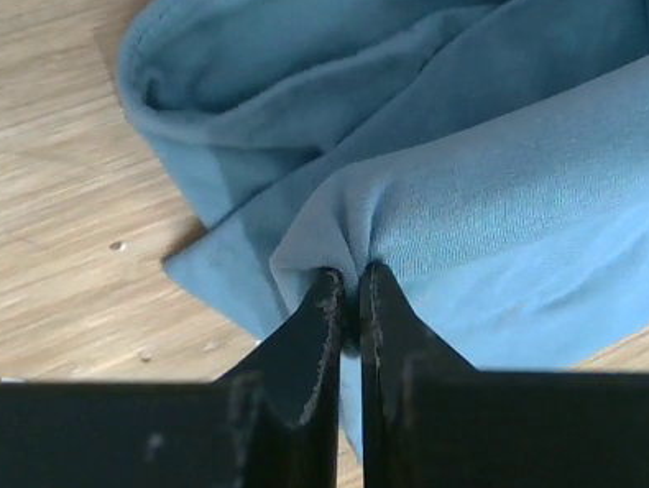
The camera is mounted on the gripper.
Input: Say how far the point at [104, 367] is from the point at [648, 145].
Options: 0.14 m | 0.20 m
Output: 0.20 m
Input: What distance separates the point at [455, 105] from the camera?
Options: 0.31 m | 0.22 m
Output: 0.22 m
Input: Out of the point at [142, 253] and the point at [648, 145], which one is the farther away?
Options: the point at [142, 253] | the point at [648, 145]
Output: the point at [142, 253]
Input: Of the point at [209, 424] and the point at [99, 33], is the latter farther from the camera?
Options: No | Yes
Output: Yes
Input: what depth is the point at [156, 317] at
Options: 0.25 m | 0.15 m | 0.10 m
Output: 0.25 m
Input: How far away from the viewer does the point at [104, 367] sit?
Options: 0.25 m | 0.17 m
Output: 0.25 m
